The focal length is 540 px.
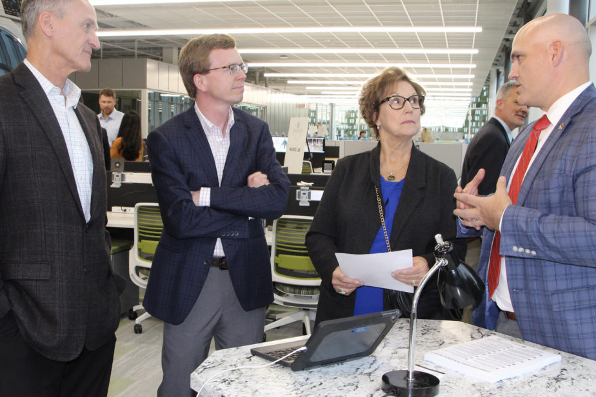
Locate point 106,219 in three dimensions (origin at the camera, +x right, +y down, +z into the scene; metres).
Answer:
(-0.66, 0.07, 1.86)

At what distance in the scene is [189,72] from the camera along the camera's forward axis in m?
2.06

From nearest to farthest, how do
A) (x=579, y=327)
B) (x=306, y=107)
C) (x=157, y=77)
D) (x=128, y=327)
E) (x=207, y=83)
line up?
(x=579, y=327), (x=207, y=83), (x=128, y=327), (x=306, y=107), (x=157, y=77)

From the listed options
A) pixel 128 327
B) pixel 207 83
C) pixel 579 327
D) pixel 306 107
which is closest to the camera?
pixel 579 327

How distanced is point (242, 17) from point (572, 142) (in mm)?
9814

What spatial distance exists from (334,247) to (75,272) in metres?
0.87

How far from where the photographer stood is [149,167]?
4.80 meters

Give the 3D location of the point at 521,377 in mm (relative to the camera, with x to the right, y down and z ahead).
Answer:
(510, 410, 1250)

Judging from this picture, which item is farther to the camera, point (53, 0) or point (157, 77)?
point (157, 77)

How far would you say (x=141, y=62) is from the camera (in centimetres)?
1286

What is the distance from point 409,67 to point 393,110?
1420 cm

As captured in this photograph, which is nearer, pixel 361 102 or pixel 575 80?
pixel 575 80

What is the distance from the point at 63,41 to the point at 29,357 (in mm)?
906

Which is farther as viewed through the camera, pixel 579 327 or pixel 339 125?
pixel 339 125

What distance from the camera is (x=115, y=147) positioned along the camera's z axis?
538 centimetres

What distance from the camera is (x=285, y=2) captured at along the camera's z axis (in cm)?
935

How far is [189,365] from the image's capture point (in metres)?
1.94

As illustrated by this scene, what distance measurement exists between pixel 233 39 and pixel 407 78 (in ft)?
2.34

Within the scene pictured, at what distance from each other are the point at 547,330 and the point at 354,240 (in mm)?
666

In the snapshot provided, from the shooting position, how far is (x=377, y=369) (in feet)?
4.25

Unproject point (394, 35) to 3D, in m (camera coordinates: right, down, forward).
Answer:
(2.07, -3.50, 11.75)

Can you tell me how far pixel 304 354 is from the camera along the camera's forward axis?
1230mm

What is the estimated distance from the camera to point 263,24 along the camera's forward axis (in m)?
11.0
